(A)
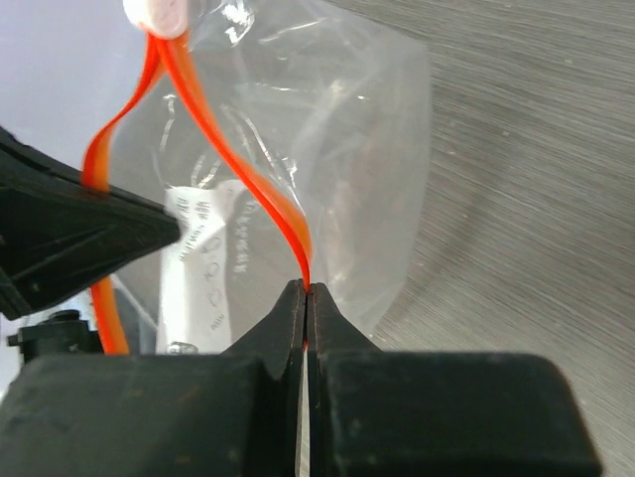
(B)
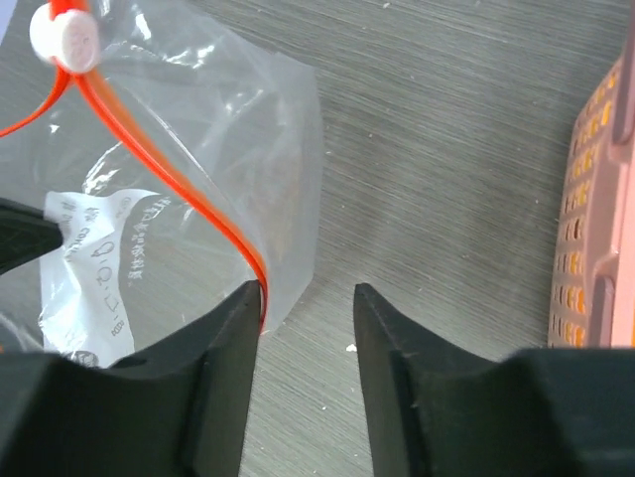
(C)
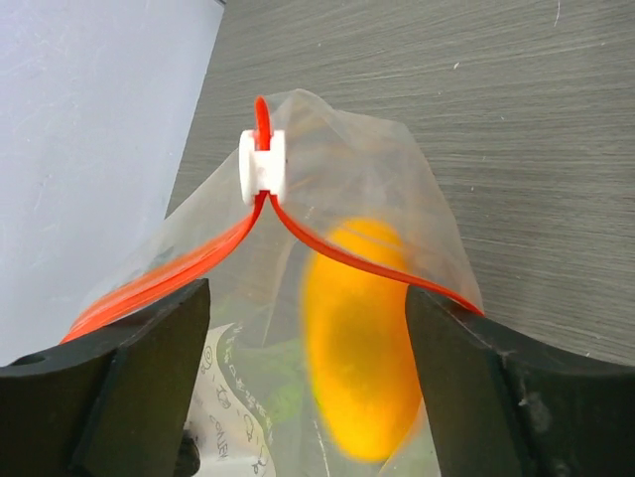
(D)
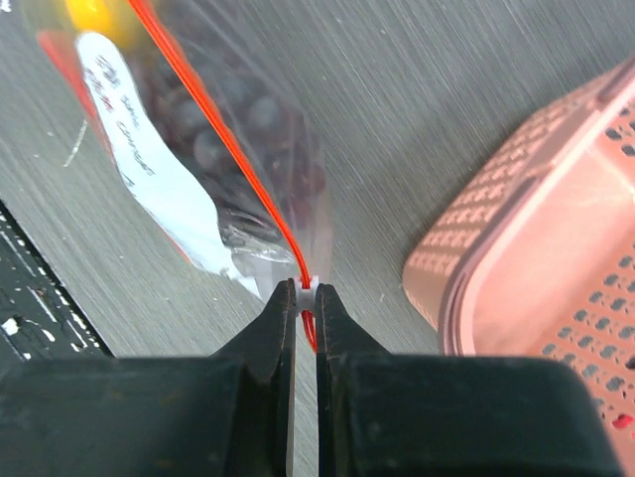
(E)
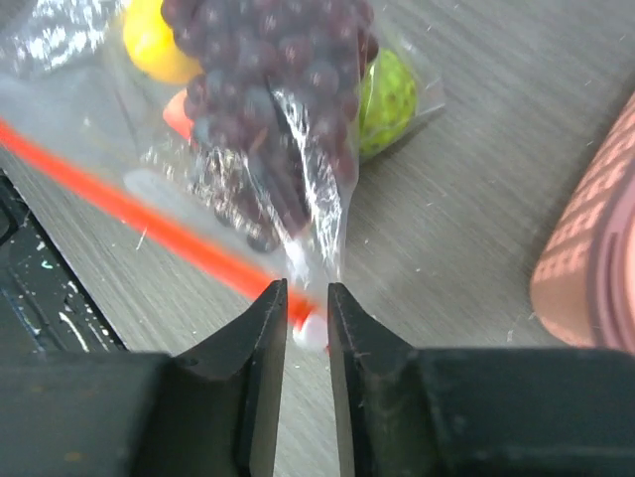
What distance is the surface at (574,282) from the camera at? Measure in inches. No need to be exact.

7 inches.

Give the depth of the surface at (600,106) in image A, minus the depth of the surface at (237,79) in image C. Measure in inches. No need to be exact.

-13 inches.

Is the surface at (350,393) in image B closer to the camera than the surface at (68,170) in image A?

No.

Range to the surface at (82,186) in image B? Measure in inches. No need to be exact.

18 inches.

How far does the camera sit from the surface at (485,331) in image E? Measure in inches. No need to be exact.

11 inches.

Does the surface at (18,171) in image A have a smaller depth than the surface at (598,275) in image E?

No.

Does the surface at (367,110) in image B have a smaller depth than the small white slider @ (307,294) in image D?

No.

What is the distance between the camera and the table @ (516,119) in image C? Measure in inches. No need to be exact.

12 inches.

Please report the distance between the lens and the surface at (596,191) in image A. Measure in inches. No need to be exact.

11 inches.

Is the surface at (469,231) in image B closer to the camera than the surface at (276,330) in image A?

No.

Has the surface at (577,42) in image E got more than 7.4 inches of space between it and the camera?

Yes.

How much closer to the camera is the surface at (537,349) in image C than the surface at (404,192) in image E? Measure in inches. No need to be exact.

9 inches.

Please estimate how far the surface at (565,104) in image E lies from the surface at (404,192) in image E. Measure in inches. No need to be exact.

5 inches.

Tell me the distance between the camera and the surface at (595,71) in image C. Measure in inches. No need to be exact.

11 inches.

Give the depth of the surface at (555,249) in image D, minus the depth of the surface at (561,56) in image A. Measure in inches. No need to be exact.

4 inches.

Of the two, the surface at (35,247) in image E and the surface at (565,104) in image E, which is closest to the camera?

The surface at (565,104) in image E.

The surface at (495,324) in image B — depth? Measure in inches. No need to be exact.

13 inches.

